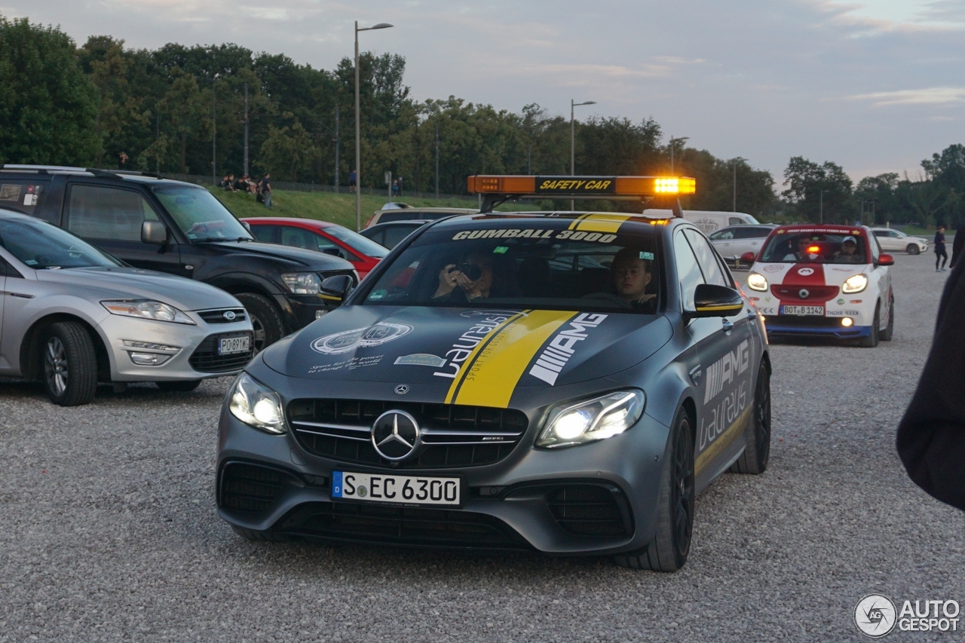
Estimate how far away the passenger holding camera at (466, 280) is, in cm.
586.7
